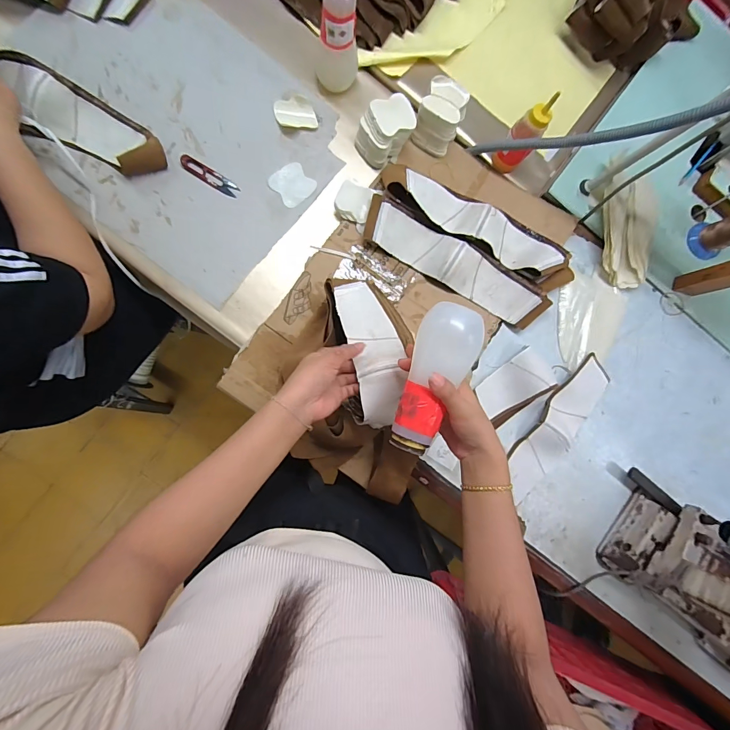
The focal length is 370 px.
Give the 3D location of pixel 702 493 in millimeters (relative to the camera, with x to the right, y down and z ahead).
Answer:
(605, 230, 662)

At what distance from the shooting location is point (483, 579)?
1.262ft

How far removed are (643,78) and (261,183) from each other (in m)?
0.741

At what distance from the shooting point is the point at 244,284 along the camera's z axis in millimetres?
614

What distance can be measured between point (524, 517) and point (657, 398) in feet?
1.033

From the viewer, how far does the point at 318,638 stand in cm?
21.3

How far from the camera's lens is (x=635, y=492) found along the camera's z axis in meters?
0.640

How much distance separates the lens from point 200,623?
0.213 m

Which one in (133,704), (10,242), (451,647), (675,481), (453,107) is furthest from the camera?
(675,481)

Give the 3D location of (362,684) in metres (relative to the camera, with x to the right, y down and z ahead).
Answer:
(-0.002, 0.173, 0.199)

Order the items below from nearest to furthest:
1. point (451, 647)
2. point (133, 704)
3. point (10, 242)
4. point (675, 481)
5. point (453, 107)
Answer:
point (133, 704), point (451, 647), point (10, 242), point (453, 107), point (675, 481)

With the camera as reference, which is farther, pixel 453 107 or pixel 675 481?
pixel 675 481

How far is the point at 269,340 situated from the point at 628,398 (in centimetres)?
61.6

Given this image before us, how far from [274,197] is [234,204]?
0.217 ft

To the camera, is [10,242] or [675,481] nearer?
[10,242]

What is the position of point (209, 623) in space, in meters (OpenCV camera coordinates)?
(-0.089, 0.149, 0.213)

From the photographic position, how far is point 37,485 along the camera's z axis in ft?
3.986

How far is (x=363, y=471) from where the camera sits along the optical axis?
589 mm

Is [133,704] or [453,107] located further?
[453,107]

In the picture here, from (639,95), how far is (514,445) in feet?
2.246

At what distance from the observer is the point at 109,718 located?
0.502 ft

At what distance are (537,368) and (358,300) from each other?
1.029 ft

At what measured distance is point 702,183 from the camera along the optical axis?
682 millimetres
